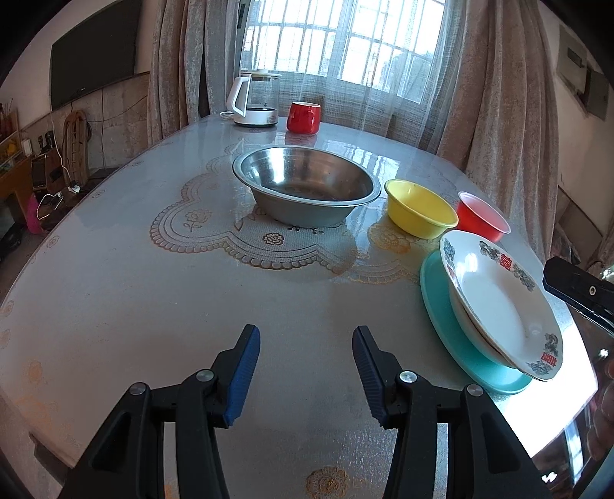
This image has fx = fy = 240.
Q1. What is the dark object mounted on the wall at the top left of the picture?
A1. A flat-screen TV

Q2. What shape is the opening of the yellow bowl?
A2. Round

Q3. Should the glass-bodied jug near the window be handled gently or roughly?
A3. Gently

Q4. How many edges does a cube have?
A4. A cube has 12 edges.

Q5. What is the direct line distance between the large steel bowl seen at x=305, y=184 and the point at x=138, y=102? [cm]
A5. 136.9

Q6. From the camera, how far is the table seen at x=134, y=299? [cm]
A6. 16.1

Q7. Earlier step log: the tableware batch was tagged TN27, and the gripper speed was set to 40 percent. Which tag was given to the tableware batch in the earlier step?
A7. The tableware batch was tagged TN27.

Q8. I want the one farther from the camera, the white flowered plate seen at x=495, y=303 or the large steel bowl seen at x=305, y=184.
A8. large steel bowl

